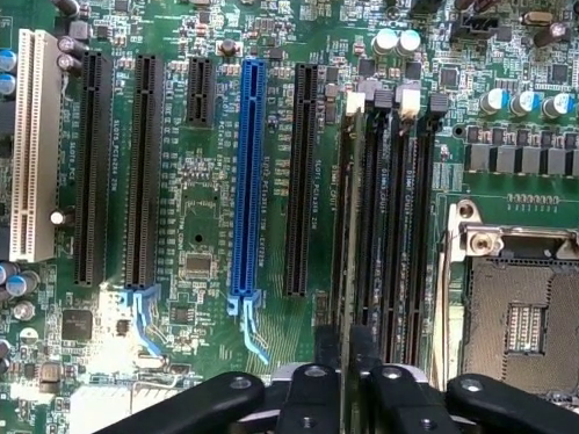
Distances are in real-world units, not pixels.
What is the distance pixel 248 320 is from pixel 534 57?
155mm

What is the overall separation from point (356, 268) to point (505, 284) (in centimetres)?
6.1

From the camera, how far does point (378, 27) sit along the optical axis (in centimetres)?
18.0

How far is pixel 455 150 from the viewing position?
181 millimetres

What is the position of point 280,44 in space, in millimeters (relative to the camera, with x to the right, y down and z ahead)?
(-4, -68, 180)

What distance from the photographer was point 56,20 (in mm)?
179

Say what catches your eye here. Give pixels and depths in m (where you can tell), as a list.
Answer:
- ram (350, 265)
- silver socket (534, 322): 0.183 m

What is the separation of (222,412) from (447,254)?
0.119 m

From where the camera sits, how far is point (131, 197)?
0.573ft

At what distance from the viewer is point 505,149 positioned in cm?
17.5

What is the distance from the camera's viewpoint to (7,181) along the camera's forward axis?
182 millimetres

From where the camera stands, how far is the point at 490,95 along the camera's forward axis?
0.567 ft

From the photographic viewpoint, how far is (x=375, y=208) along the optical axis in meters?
0.179

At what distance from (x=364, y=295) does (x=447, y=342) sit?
39 mm

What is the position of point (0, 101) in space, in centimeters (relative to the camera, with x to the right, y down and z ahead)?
(-11.0, -4.4, 17.7)
